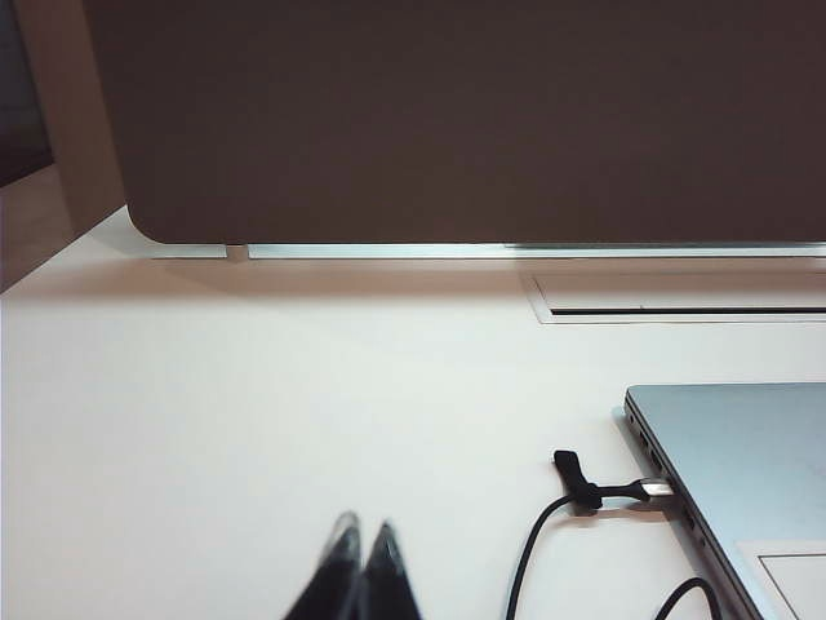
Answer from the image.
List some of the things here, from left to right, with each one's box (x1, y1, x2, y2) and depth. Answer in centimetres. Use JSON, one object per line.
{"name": "dark brown desk divider", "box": [85, 0, 826, 243], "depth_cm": 56.0}
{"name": "silver laptop", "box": [625, 382, 826, 620], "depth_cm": 32.5}

